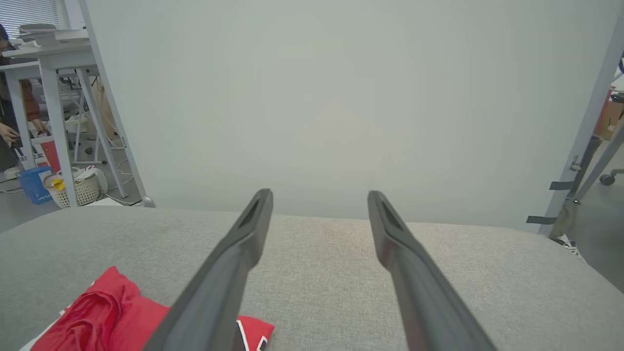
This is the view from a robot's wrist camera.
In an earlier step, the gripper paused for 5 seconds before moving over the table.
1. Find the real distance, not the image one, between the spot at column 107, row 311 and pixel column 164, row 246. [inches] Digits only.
5.7
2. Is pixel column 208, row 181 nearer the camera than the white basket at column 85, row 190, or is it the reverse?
pixel column 208, row 181
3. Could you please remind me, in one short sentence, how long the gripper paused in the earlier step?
The gripper paused for 5 seconds.
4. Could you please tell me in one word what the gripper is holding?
Nothing
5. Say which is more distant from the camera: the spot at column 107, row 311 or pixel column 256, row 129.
pixel column 256, row 129
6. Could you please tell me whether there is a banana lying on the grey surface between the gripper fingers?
No, there isn't.
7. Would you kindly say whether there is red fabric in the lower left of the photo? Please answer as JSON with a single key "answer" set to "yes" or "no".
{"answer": "yes"}
